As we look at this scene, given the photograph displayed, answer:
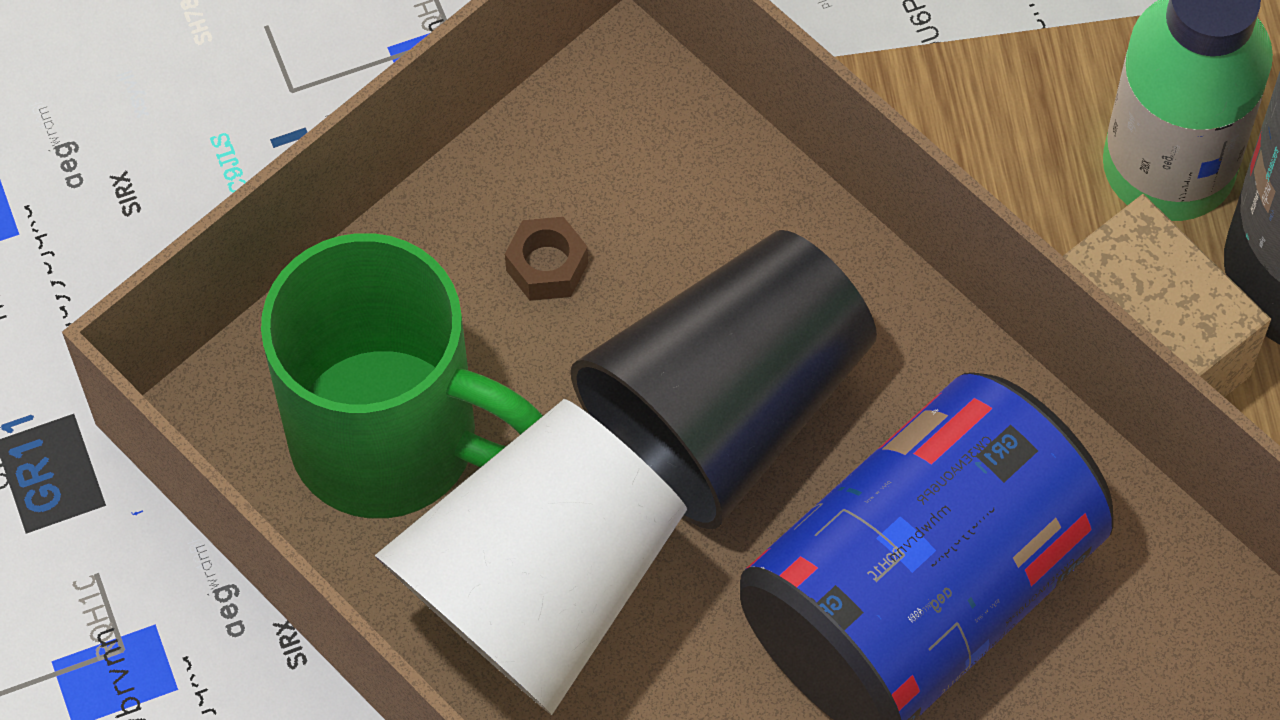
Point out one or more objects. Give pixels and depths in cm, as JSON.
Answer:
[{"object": "can", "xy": [928, 552], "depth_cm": 109.3}, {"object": "mug", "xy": [370, 351], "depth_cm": 120.1}]

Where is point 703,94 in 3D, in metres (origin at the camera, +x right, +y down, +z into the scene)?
(0.023, -0.098, 1.251)

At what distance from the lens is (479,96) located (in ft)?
4.050

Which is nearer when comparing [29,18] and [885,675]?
[885,675]

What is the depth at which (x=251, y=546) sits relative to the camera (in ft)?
3.696

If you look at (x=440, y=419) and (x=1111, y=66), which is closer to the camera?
(x=440, y=419)

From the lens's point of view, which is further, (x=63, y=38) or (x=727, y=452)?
(x=63, y=38)

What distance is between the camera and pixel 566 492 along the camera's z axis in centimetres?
107.6

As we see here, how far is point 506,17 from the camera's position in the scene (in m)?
1.205

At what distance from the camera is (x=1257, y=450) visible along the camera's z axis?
111.5 centimetres

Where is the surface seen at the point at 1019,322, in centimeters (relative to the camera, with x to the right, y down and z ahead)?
(13.3, -1.3, 119.3)

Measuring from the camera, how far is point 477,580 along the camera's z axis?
106.6 cm

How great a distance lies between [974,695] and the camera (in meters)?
1.150

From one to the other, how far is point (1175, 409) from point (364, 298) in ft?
0.912

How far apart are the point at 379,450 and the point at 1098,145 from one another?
300 mm

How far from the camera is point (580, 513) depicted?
107.5 cm

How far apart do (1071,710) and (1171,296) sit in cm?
14.6

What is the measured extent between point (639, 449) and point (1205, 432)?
19.5 centimetres
